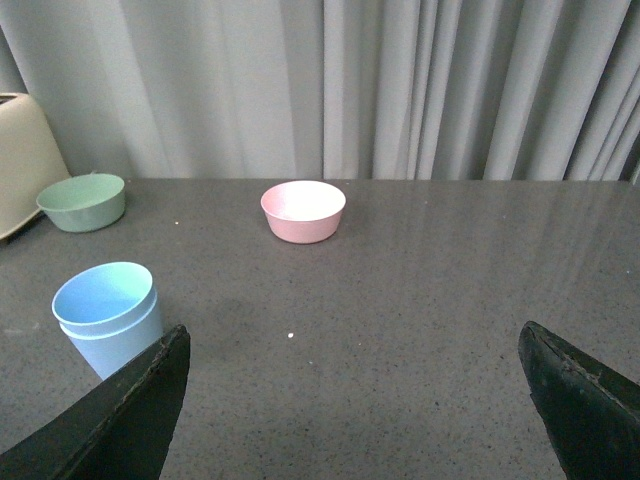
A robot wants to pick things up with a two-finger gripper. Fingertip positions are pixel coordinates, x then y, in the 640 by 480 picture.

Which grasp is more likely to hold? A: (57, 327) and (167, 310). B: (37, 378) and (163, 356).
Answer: A

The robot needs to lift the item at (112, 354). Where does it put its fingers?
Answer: [[56, 337], [165, 296]]

